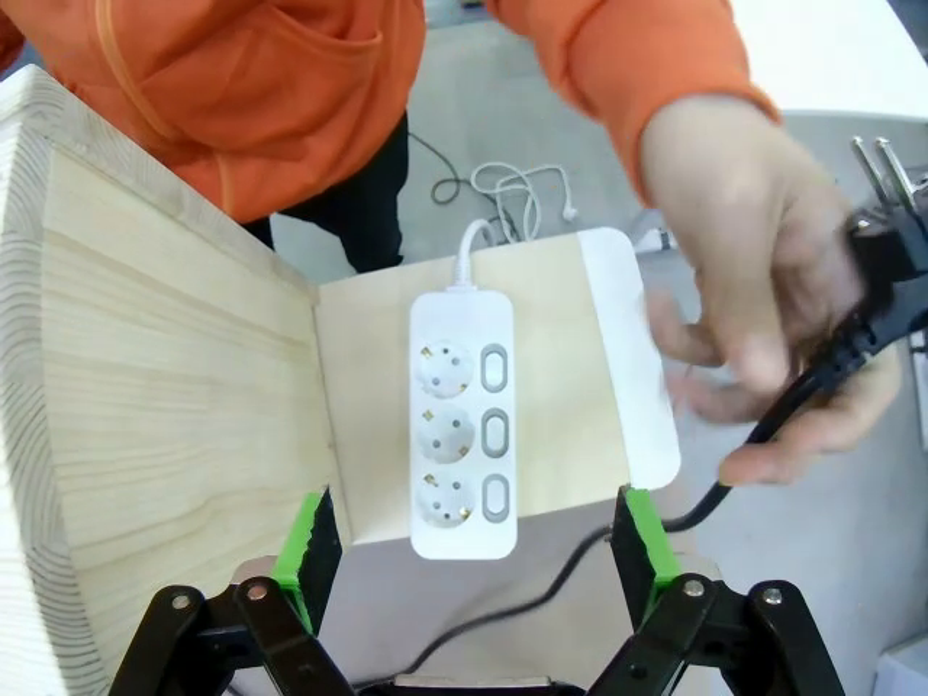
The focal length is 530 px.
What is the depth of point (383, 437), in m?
0.375
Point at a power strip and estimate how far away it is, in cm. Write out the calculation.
Pixel: (461, 329)
Opposite edges: (461, 290), (464, 558)
Size in pixels = sqrt((464 - 461)^2 + (558 - 290)^2) = 268 px
Physical size: about 17.6 cm
Depth = focal length * physical size / size in pixels = 530 * 17.6 / 268 = 34.8 cm
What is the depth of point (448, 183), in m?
1.438
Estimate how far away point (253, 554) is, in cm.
21.1
